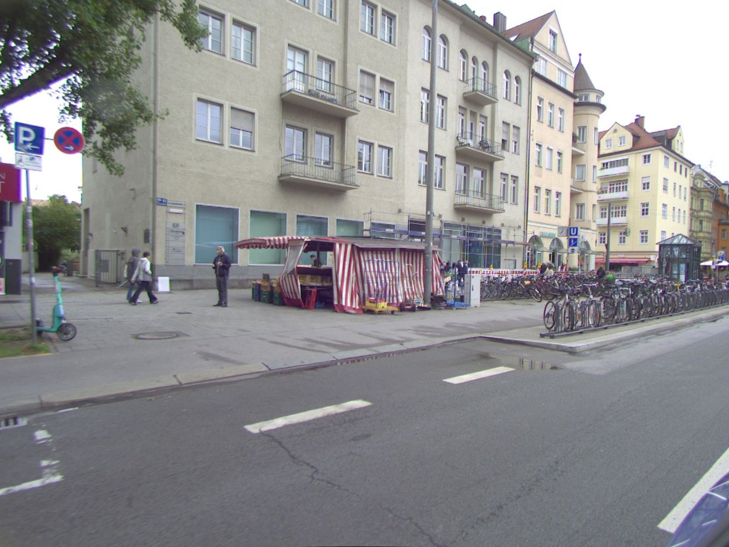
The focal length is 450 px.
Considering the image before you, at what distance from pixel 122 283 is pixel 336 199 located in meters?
12.9

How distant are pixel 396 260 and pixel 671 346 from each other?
767 cm

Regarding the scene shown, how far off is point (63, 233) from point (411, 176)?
107 ft

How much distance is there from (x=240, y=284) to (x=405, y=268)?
9534mm

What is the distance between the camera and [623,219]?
64.5 meters

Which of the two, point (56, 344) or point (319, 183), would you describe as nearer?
point (56, 344)

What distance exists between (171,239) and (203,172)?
317cm

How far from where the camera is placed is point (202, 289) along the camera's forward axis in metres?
19.6

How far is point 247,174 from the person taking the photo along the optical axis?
21152mm

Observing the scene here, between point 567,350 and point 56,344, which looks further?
point 567,350

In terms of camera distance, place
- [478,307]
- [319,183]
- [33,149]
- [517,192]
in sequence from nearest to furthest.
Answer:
[33,149] < [478,307] < [319,183] < [517,192]

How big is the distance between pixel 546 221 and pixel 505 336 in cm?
3390

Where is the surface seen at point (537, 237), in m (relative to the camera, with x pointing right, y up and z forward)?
(15.47, 3.12, 40.51)

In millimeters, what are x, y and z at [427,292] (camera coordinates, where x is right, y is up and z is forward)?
(2045, -598, 14731)

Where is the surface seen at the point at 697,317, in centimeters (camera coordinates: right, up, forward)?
(1035, -130, 1423)

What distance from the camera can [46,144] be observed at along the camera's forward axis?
268 inches

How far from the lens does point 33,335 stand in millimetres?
6958

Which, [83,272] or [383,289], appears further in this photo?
[83,272]

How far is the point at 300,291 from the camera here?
14970mm

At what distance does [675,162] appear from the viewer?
6472 centimetres

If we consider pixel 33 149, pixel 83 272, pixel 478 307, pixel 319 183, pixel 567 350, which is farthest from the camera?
pixel 83 272

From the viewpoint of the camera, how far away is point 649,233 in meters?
62.4

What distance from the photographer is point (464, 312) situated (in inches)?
542
